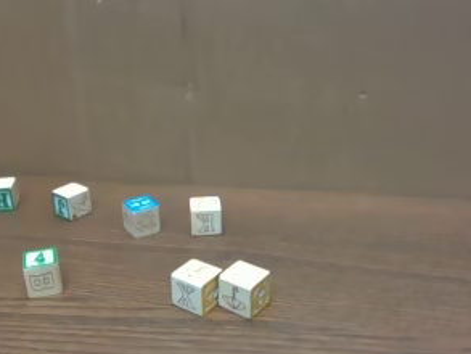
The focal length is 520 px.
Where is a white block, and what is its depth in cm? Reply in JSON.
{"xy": [195, 277], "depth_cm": 40.8}
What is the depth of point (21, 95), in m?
0.672
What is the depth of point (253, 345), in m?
0.377
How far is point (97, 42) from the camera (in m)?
0.608
